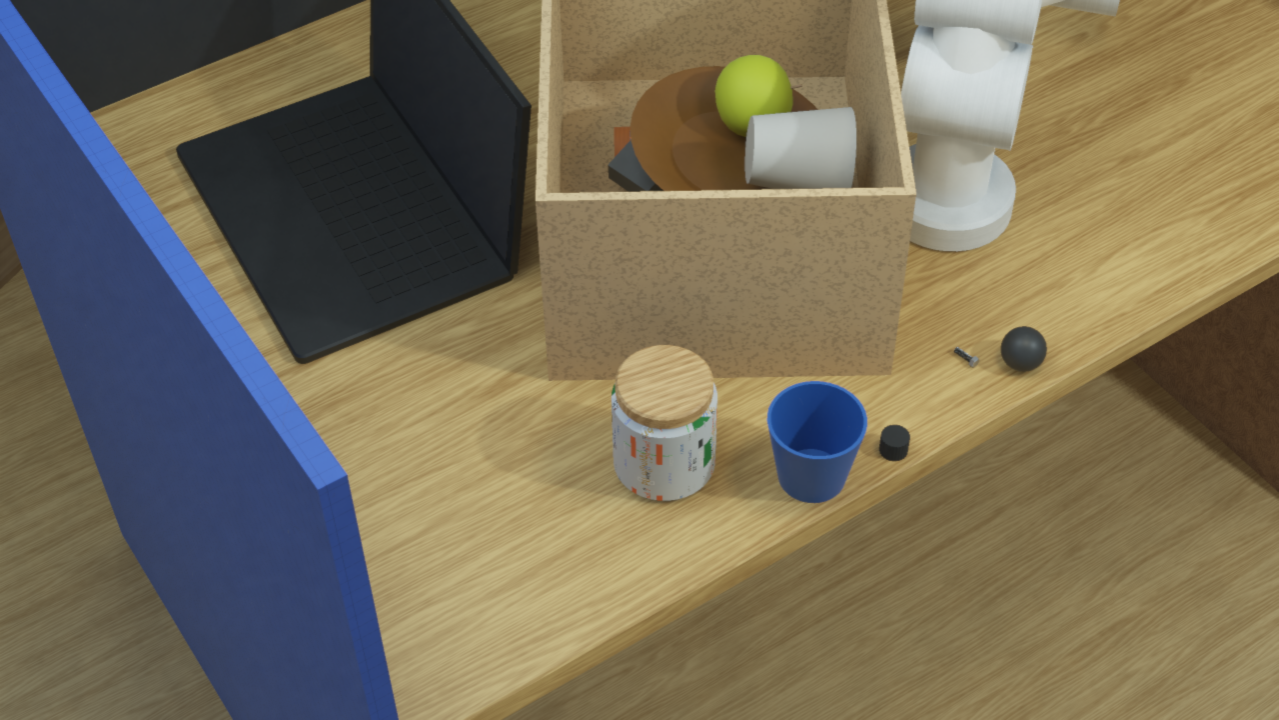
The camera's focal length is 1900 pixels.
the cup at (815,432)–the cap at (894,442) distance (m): 0.07
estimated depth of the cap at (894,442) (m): 1.59
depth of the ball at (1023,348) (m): 1.63
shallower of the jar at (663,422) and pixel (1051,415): jar at (663,422)
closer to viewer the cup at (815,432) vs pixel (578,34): cup at (815,432)
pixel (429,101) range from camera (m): 1.78
